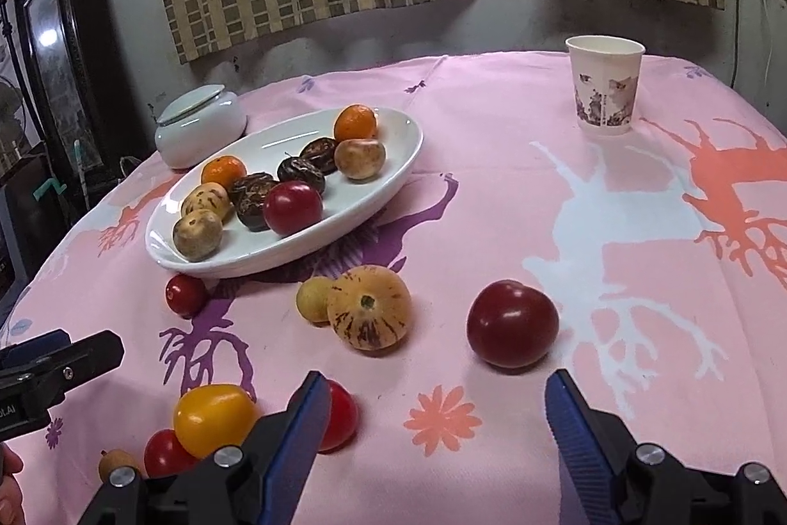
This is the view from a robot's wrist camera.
Operator: Hit the yellow tomato near (213,417) sideways toward the nearest side edge of the frame. Which way is that, left or right?
(A) left
(B) right
Robot: (A) left
Operator: If fog creeps into the image from the top edge, which of the yellow tomato near (213,417) or the striped melon near (368,317) is swallowed first?
(A) the yellow tomato
(B) the striped melon
Robot: (B) the striped melon
Operator: Turn the image upside down: which of the yellow tomato near (213,417) or the dark red tomato near (512,324) would now appear lower?
(A) the yellow tomato
(B) the dark red tomato
Robot: (B) the dark red tomato
Operator: Suppose the robot picks up the paper cup near (604,84), then the striped melon near (368,317). Which way does its hand move between the picks, right or left?
(A) left
(B) right
Robot: (A) left
Operator: In a y-up frame laid over the photo, is the y component of the offset vector from the paper cup near (604,84) toward the dark red tomato near (512,324) negative or positive?
(A) positive
(B) negative
Robot: (B) negative
Operator: Scanning the photo from left to right, which object comes up first: the striped melon near (368,317) or the yellow tomato near (213,417)?
(A) the yellow tomato
(B) the striped melon
Robot: (A) the yellow tomato
